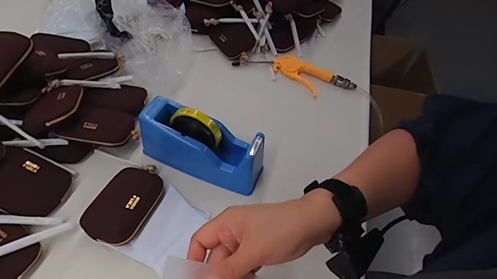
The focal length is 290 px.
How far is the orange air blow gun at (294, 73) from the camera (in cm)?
66.5
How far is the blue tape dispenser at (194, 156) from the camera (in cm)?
47.1
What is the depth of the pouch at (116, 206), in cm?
43.3
